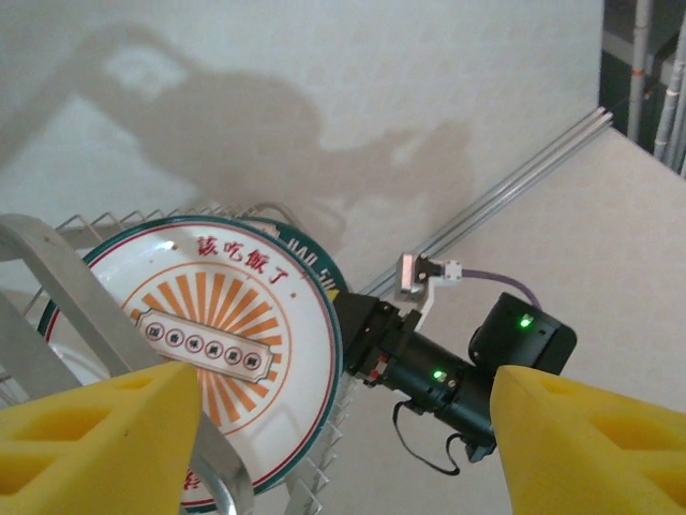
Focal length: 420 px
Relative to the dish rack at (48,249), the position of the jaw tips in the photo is lower.
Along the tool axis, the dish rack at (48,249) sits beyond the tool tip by 9.2 cm.
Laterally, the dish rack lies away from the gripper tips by 13.3 cm to the left.
